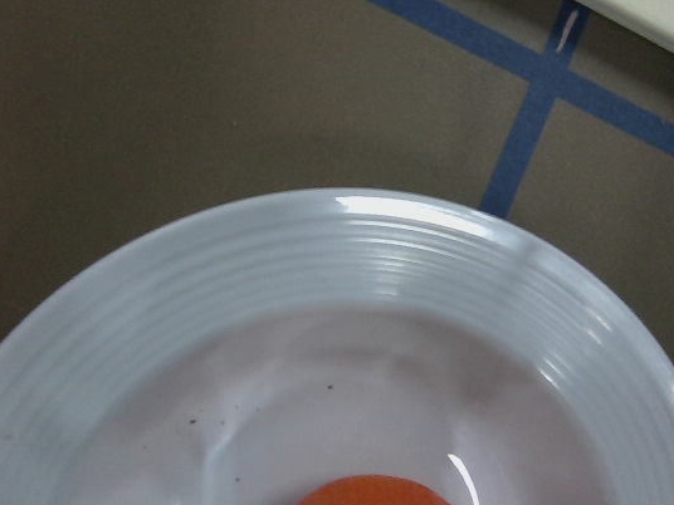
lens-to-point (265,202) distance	6 inches.
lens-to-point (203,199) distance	7 inches.
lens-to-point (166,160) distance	7 inches.
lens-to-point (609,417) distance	6 inches.
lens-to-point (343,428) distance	7 inches.
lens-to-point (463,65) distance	7 inches.
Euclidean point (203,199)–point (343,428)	3 inches.
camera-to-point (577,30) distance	8 inches.
